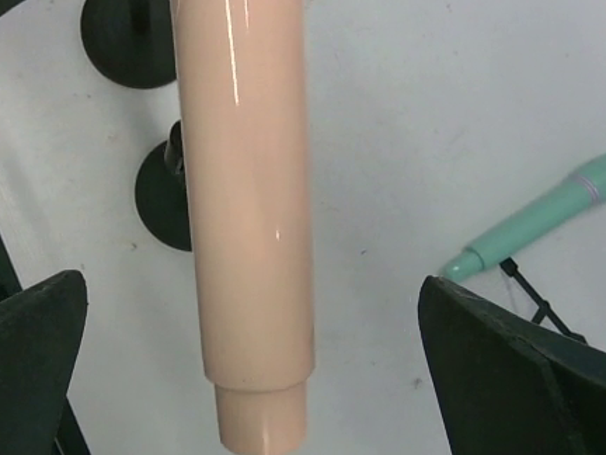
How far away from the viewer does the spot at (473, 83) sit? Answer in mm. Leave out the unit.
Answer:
587
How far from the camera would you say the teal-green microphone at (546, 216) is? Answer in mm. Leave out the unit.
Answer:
574
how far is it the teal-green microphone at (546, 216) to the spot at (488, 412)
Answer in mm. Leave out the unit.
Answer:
513
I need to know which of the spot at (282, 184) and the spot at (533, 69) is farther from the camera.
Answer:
spot at (533, 69)
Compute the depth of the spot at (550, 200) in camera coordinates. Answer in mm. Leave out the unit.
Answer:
583
